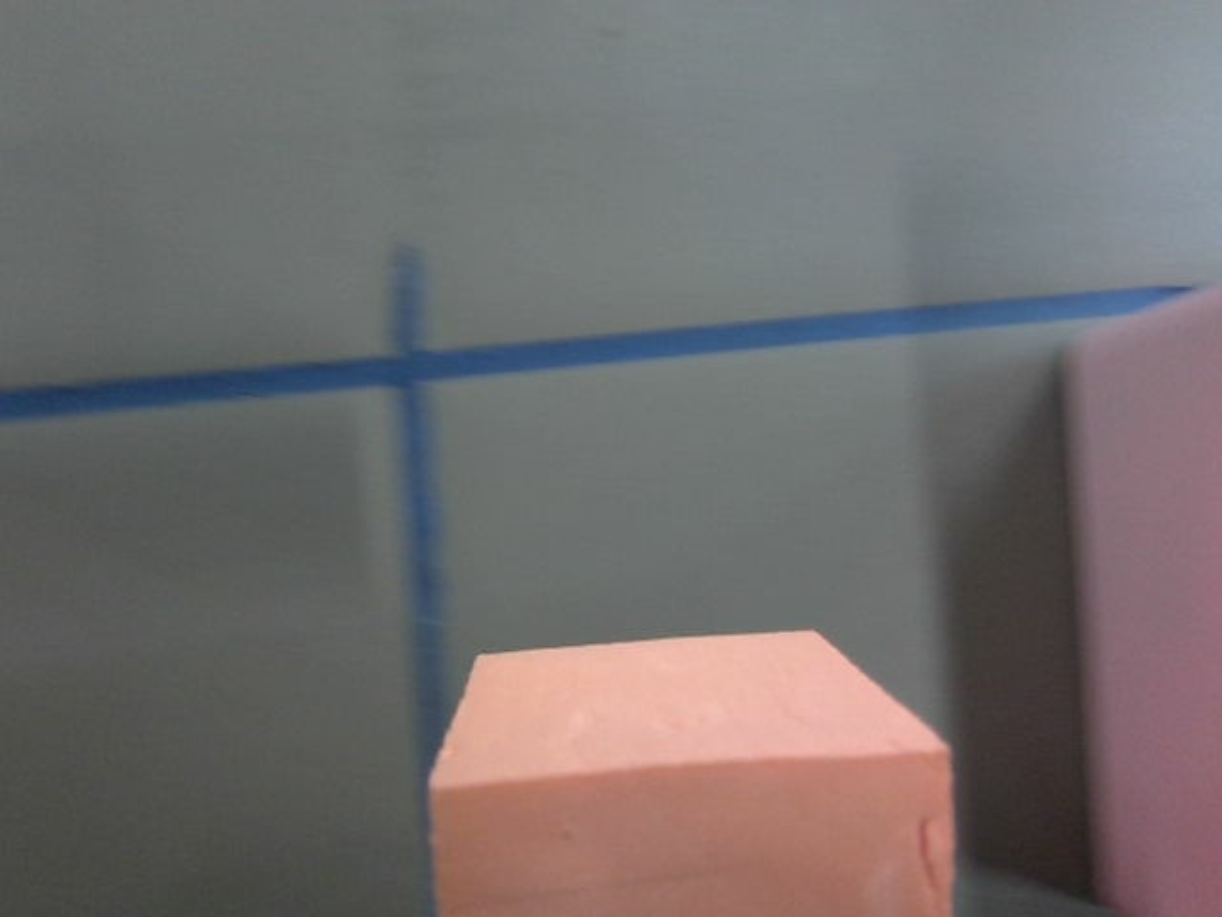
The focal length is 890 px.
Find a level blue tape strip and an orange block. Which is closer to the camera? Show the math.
Level blue tape strip: at (927, 319), depth ≈ 32.7 cm
Orange block: at (739, 774), depth ≈ 9.3 cm
Comparison: 9.3 < 32.7
Closer to the camera: orange block
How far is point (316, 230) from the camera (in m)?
0.286
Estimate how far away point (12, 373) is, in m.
0.267
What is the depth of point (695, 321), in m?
0.310
